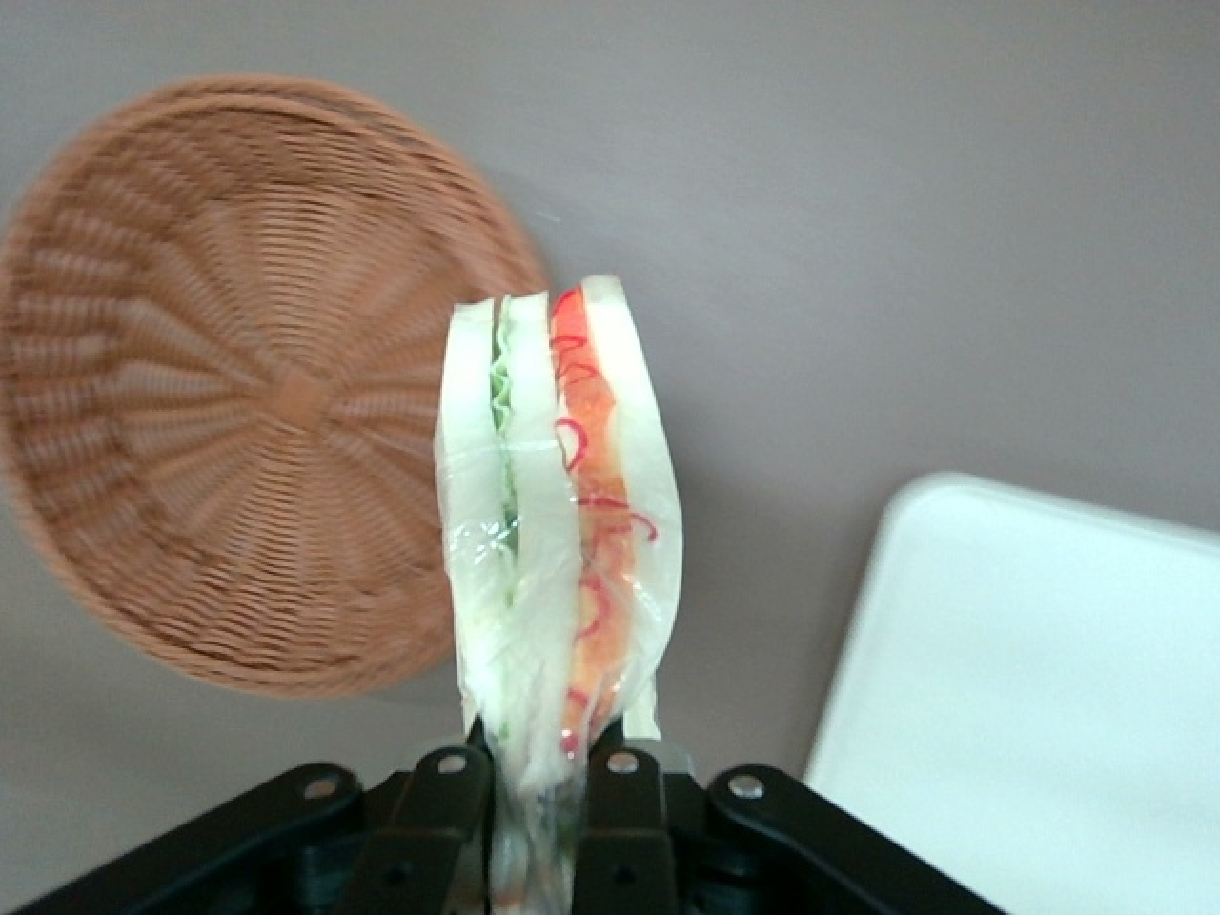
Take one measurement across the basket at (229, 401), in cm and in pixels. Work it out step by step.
Actual size ≈ 28.8 cm
Edge pixels: (167, 662), (322, 84)
Apparent size = √((322 − 167)² + (662 − 84)²) = 598 px
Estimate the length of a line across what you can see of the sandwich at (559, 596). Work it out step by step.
Actual size ≈ 4.4 cm
Edge pixels: (454, 608), (679, 584)
Apparent size = √((679 − 454)² + (608 − 584)²) = 226 px
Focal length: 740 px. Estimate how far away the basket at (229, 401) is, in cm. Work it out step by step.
Depth = focal length × actual size / apparent size = 740 × 28.8 / 598 = 35.6 cm
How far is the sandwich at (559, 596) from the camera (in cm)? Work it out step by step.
Depth = focal length × actual size / apparent size = 740 × 4.4 / 226 = 14.4 cm
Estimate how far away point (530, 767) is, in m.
0.124
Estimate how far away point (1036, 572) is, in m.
0.385
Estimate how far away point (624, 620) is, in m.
0.140
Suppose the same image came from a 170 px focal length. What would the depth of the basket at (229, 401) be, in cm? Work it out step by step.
Depth = focal length × actual size / apparent size = 170 × 28.8 / 598 = 8.2 cm
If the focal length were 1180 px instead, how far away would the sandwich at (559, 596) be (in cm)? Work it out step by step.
Depth = focal length × actual size / apparent size = 1180 × 4.4 / 226 = 23.0 cm
